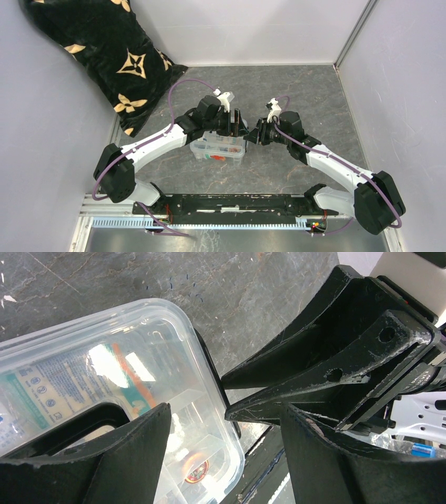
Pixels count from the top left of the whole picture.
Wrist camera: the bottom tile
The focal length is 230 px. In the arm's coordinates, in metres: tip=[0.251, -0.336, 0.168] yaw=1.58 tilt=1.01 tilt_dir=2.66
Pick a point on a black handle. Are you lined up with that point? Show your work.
Black handle: pixel (78, 422)
Where the gripper would land if it went straight down: (148, 391)
Error right in the image: about -0.079 m
Error up in the image: about -0.002 m
Image right, in the arm's axes = (cos(yaw), sin(yaw)) = (cos(1.58), sin(1.58)) = (-0.009, 1.000)
Image up, in the arm's axes = (-sin(yaw), cos(yaw)) = (-1.000, -0.009)
Move = error right * image right + error up * image up = -0.079 * (-0.009, 1.000) + (-0.002) * (-1.000, -0.009) = (0.003, -0.079) m
Target = tip + move = (0.251, -0.336) + (0.003, -0.079) = (0.254, -0.415) m
Distance to move = sqrt(0.003^2 + (-0.079)^2) = 0.079 m
Lined up (within 0.02 m)? 0.079 >= 0.02, so no
